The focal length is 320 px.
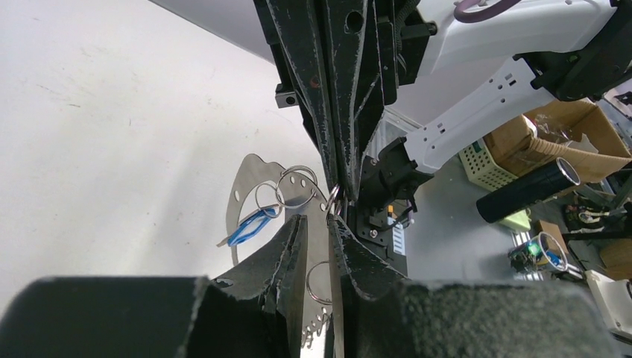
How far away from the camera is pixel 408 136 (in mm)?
535

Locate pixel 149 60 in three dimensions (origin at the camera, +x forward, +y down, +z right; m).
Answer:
(0.534, -0.202, -0.285)

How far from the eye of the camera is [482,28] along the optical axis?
0.309m

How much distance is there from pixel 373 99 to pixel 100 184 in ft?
1.234

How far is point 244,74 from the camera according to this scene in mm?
628

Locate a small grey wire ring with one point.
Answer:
[332, 200]

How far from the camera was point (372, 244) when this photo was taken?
22.75 inches

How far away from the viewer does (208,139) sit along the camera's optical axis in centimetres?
51.4

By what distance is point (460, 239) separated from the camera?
0.725 meters

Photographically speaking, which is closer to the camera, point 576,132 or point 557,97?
point 557,97

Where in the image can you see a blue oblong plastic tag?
(250, 226)

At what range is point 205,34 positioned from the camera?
63.0cm

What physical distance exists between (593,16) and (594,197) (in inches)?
155.28

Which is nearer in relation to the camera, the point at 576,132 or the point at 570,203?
the point at 576,132

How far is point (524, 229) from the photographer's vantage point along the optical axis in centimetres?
85.8

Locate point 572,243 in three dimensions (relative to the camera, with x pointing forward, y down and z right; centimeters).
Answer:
(304.7, 59.0, 239.6)

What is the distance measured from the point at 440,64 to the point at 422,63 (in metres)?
0.029

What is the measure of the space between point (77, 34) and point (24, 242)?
33.3 cm

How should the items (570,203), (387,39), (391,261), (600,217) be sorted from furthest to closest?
1. (570,203)
2. (600,217)
3. (391,261)
4. (387,39)
